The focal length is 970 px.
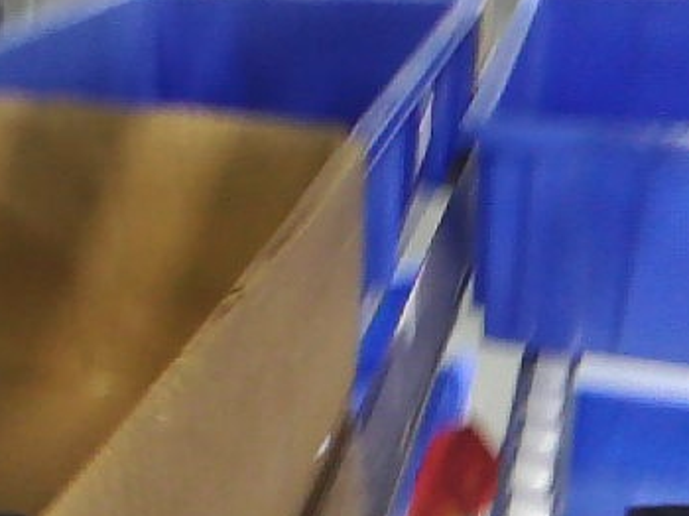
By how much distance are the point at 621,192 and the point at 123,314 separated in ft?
1.038

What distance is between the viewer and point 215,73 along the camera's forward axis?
94.4 centimetres

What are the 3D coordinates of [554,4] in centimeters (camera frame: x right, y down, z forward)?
(20.0, -24.2, 95.7)

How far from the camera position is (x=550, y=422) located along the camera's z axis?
66.9cm

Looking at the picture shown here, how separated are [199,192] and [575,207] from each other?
243mm

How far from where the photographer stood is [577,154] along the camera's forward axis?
609 millimetres

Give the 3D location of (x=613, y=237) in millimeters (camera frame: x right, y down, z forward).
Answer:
(171, -13, 631)

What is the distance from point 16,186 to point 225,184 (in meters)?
0.131

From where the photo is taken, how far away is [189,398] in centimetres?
32.2

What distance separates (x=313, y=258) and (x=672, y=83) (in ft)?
2.154

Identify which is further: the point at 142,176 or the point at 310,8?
the point at 310,8

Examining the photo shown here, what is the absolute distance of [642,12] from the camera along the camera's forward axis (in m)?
0.958

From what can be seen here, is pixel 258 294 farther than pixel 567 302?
No

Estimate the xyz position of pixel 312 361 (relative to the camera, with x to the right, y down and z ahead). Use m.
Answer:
(-0.015, 0.049, 0.458)

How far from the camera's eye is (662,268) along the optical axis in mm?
631

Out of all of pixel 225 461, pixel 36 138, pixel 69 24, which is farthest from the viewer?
pixel 69 24

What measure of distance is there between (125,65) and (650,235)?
502 mm

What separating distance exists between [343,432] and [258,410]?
0.152 metres

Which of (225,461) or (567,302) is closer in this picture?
(225,461)

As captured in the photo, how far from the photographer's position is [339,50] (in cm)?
91.2

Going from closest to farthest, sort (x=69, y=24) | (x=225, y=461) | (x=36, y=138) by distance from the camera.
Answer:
(x=225, y=461) < (x=36, y=138) < (x=69, y=24)

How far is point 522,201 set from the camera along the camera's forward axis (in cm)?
64.3

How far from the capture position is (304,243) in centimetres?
41.1
